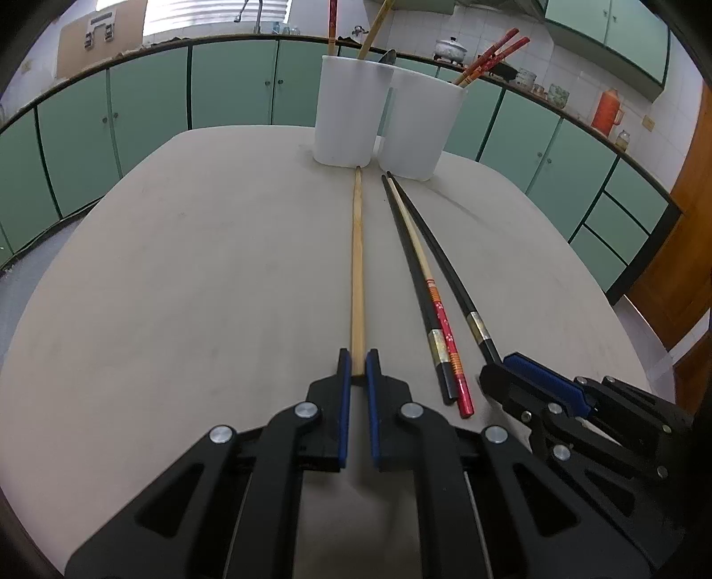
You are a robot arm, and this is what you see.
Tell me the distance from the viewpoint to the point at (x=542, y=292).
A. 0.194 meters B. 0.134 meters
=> A. 0.194 meters
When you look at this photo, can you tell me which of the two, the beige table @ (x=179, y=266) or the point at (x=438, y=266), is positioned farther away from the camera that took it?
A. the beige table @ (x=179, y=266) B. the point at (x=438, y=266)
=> B. the point at (x=438, y=266)
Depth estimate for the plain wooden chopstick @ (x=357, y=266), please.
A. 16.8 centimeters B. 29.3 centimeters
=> A. 16.8 centimeters
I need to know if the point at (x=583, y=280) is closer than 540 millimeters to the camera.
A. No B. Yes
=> B. Yes
